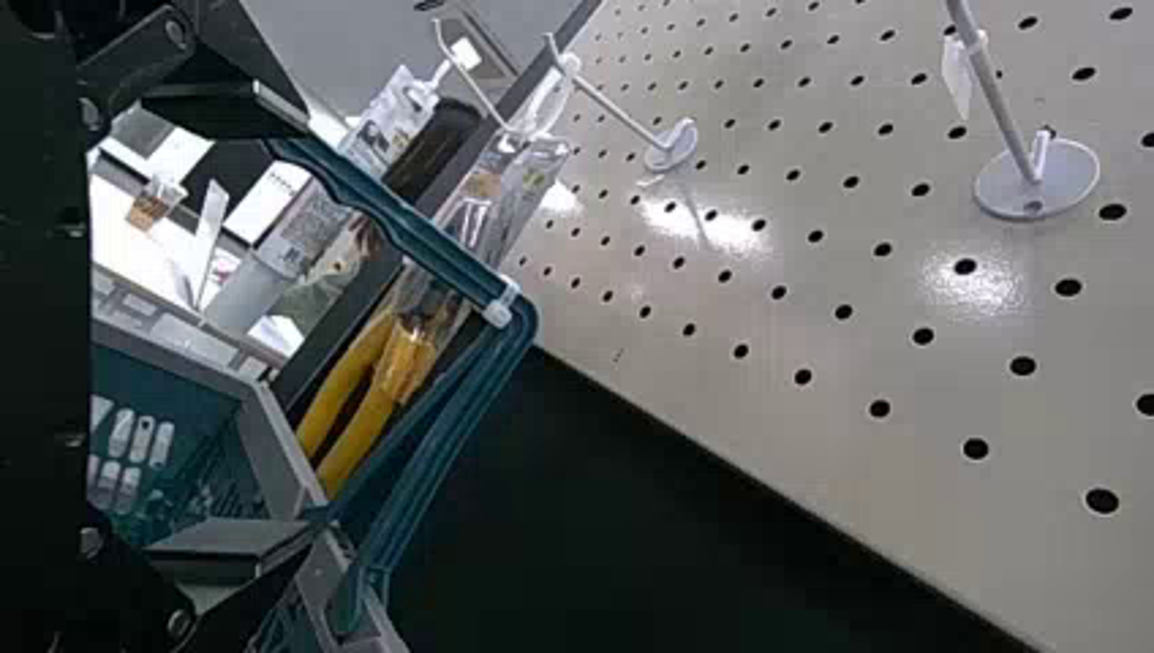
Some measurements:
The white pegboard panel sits 9 in from the camera.
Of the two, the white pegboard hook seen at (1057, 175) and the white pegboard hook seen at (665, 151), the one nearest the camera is the white pegboard hook seen at (1057, 175).
